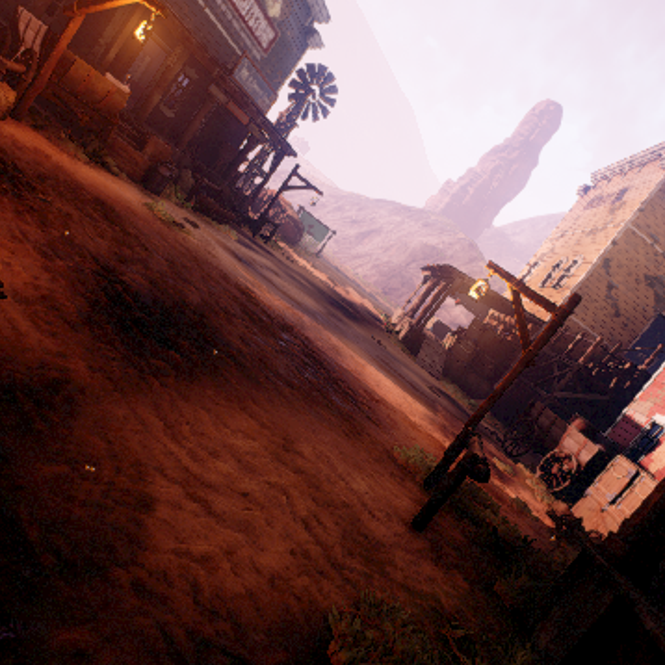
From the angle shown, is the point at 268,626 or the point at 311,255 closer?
the point at 268,626

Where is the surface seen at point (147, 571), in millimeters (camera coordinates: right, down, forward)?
(-838, 1096, 2708)

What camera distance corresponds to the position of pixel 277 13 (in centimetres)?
2292

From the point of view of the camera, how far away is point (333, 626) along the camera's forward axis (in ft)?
10.4

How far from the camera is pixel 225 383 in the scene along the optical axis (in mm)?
5804

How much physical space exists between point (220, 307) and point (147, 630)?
645 cm

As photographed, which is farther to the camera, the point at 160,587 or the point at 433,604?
the point at 433,604

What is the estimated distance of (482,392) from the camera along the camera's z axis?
23.3 meters

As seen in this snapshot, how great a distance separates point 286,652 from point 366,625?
2.73 ft

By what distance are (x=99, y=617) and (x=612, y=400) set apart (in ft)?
65.3

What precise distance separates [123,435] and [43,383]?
554 mm

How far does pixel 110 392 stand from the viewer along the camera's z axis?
4.09m

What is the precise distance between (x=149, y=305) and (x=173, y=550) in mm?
3925

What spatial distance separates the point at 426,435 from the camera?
1024 centimetres

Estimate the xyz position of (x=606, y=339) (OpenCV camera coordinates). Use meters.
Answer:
(10.79, 0.32, 22.78)

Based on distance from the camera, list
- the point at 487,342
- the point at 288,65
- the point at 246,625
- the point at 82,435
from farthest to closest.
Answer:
the point at 288,65
the point at 487,342
the point at 82,435
the point at 246,625

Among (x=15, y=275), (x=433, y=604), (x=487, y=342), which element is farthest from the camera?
(x=487, y=342)

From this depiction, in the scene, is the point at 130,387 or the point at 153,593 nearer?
the point at 153,593

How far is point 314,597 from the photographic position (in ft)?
11.2

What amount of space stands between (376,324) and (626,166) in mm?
13705

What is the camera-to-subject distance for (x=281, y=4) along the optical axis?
2271cm

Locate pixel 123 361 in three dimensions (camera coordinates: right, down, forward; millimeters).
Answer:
(-1607, 241, 4698)

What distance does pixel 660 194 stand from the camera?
22.1 meters
